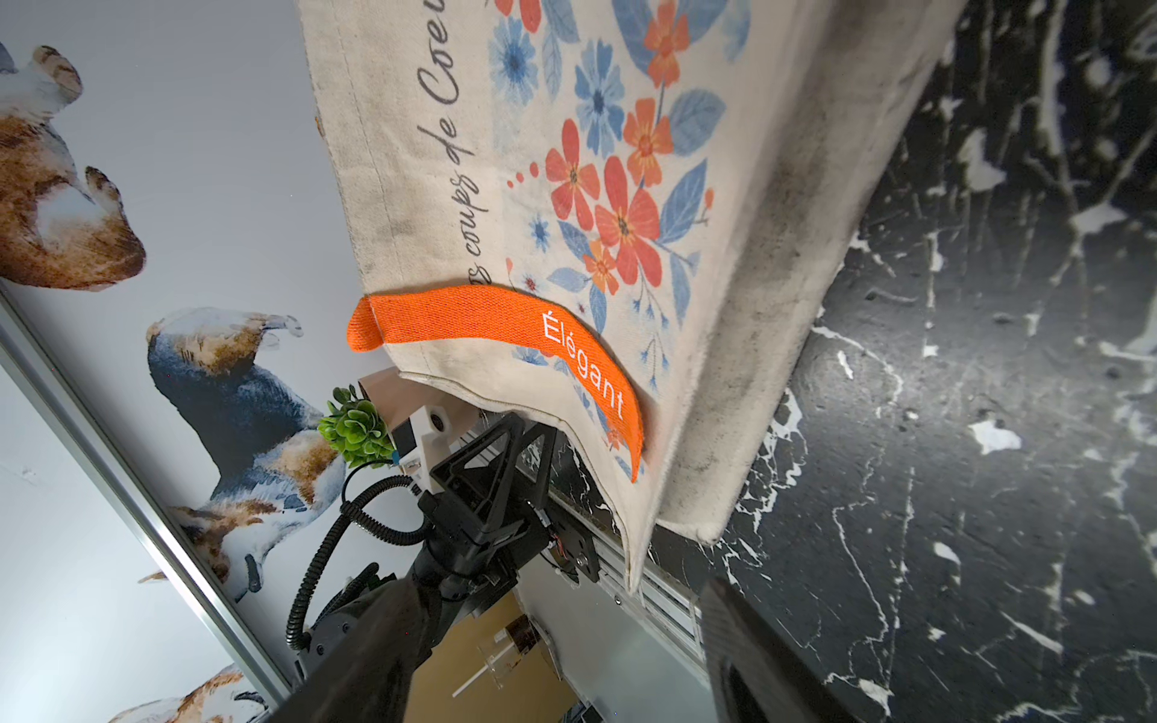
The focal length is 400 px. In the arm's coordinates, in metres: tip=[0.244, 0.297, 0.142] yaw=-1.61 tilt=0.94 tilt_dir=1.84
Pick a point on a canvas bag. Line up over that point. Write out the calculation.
Canvas bag: at (556, 141)
Going straight down, the gripper lands at: (835, 364)
Offset right in the image ≈ -0.137 m
Offset up in the image ≈ 0.052 m
Image right, in the arm's axes = (cos(yaw), sin(yaw)) = (cos(-1.61), sin(-1.61)) = (-0.039, -0.999)
Image up, in the arm's axes = (-sin(yaw), cos(yaw)) = (0.999, -0.039)
Move = offset right × image right + offset up × image up = -0.137 × (-0.039, -0.999) + 0.052 × (0.999, -0.039) = (0.057, 0.135) m
Target = tip + move = (0.244, 0.297) + (0.057, 0.135) = (0.301, 0.432) m
Distance to move = √(0.057² + 0.135²) = 0.147 m
Lined up already (within 0.02 m)? 0.147 ≥ 0.02, so no
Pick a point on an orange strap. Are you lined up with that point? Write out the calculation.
Orange strap: at (455, 312)
Going straight down, the gripper lands at: (835, 364)
Offset right in the image ≈ -0.217 m
Offset up in the image ≈ -0.066 m, after correcting for the viewing angle (in raw pixels, the point is above the landing spot)
Image right, in the arm's axes = (cos(yaw), sin(yaw)) = (cos(-1.61), sin(-1.61)) = (-0.039, -0.999)
Image up, in the arm's axes = (-sin(yaw), cos(yaw)) = (0.999, -0.039)
Move = offset right × image right + offset up × image up = -0.217 × (-0.039, -0.999) + (-0.066) × (0.999, -0.039) = (-0.057, 0.219) m
Target = tip + move = (0.244, 0.297) + (-0.057, 0.219) = (0.187, 0.516) m
Distance to move = √((-0.057)² + 0.219²) = 0.226 m
Lined up (within 0.02 m)? 0.226 ≥ 0.02, so no
